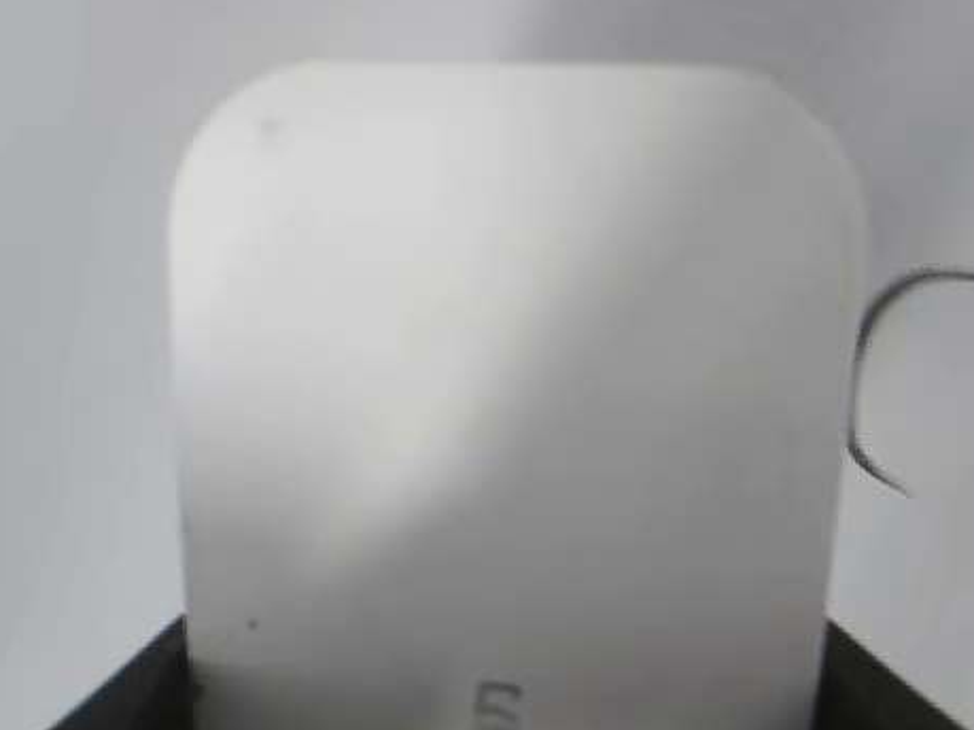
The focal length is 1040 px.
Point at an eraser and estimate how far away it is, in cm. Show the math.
Location: (501, 416)
Opposite edges: (183, 535), (832, 535)
Size in the image = 832 - 183 = 649 px
Real size ≈ 6.0 cm
Distance = focal length * real size / size in the image = 1040 * 6.0 / 649 = 9.6 cm
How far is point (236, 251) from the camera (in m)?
0.090
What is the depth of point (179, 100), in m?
0.247
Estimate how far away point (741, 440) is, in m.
0.092
